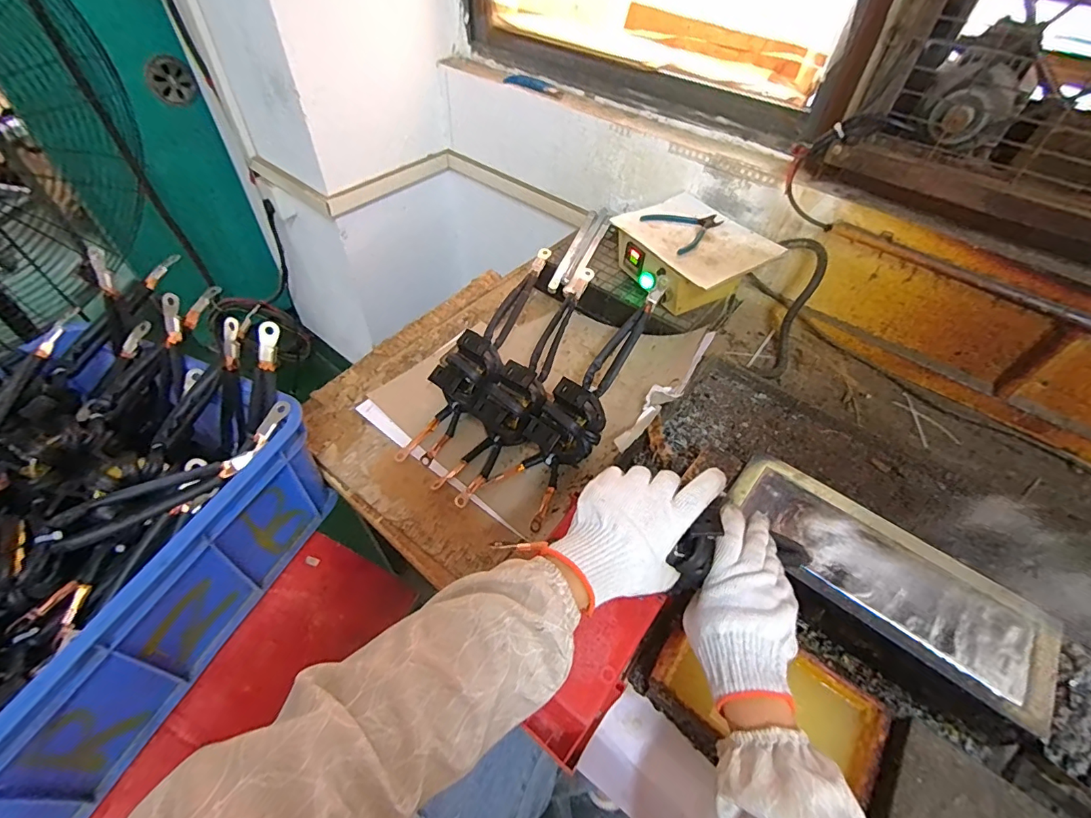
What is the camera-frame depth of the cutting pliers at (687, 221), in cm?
89.5
